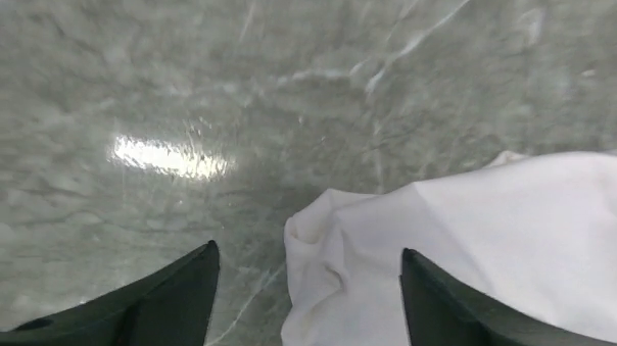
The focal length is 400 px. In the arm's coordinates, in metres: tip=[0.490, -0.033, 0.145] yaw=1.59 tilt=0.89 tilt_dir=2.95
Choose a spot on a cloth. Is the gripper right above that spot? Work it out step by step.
Cloth: at (529, 231)
Where the gripper would land: (271, 230)
Gap right in the image: about 0.202 m
Gap up in the image: about -0.001 m
Image right, in the arm's axes = (cos(yaw), sin(yaw)) = (cos(1.59), sin(1.59)) = (-0.019, 1.000)
Image up, in the arm's axes = (-sin(yaw), cos(yaw)) = (-1.000, -0.019)
Move = gap right * image right + gap up * image up = 0.202 * (-0.019, 1.000) + (-0.001) * (-1.000, -0.019) = (-0.003, 0.202) m
Goal = tip + move = (0.490, -0.033) + (-0.003, 0.202) = (0.487, 0.169) m
Distance to move = sqrt((-0.003)^2 + 0.202^2) = 0.202 m
Lined up (within 0.02 m)? 0.202 >= 0.02, so no
